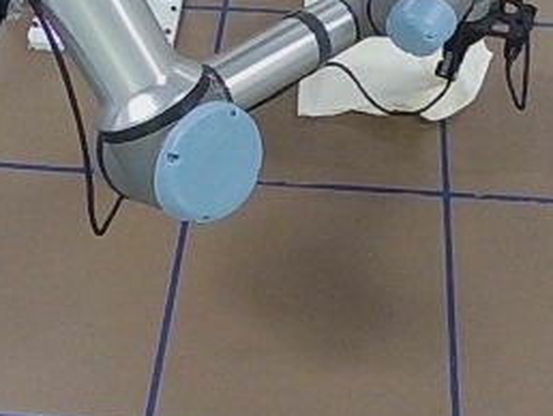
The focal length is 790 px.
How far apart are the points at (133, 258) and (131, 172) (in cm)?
43.4
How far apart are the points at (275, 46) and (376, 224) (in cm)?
35.7
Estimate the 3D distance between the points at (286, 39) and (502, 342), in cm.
50.4
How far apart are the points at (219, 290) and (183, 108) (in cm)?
47.2
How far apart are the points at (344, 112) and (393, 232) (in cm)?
24.5
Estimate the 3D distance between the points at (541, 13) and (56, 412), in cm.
107.2
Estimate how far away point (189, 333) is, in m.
1.096
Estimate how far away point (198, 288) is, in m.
1.138
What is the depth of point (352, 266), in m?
1.159
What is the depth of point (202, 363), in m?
1.069
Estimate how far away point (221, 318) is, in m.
1.108
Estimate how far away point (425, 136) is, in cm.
130.4
